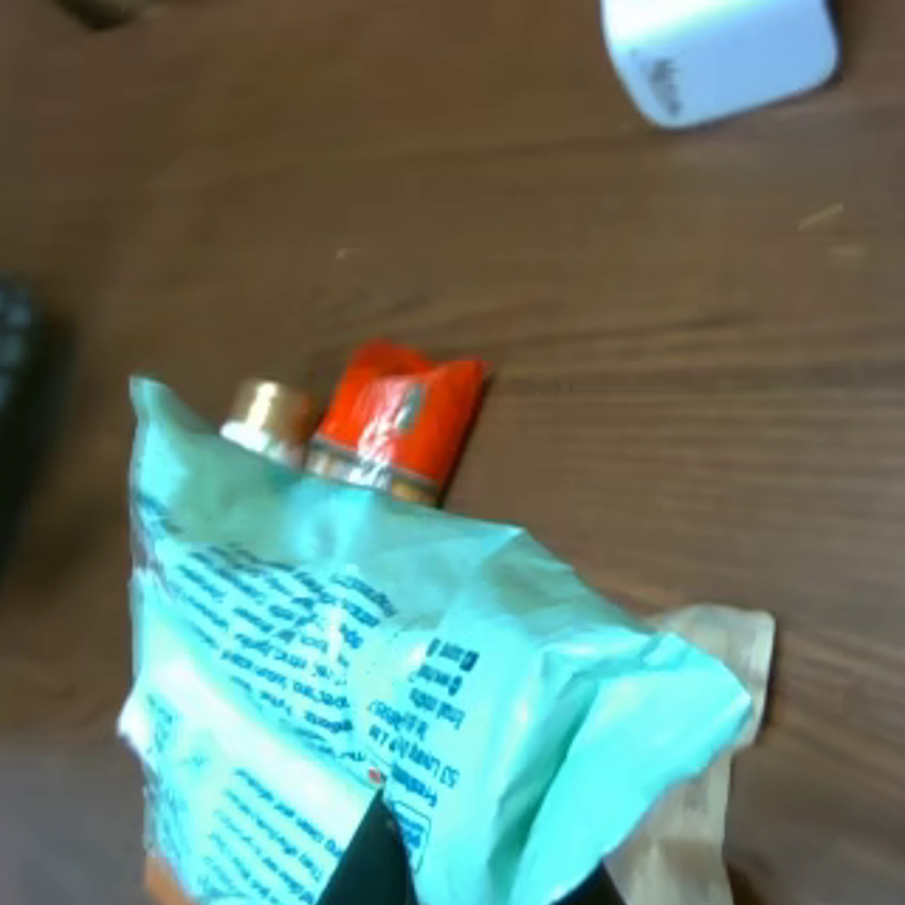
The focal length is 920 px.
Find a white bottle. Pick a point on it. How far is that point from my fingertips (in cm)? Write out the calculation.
Where the fingertips would meet: at (472, 840), depth ~ 9.5 cm
White bottle: at (717, 57), depth ~ 38.6 cm
Ahead = object depth - fingertip depth = 38.6 - 9.5 = 29.1 cm
Right of the fingertips ~ 10.4 cm
Down from the fingertips ~ -22.4 cm
Straight-line distance = sqrt(ahead**2 + right**2 + down**2) = sqrt(29.1**2 + 10.4**2 + (-22.4)**2) = 38.2 cm
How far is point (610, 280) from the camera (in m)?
0.432
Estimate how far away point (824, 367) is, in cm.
35.8
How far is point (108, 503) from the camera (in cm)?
63.0
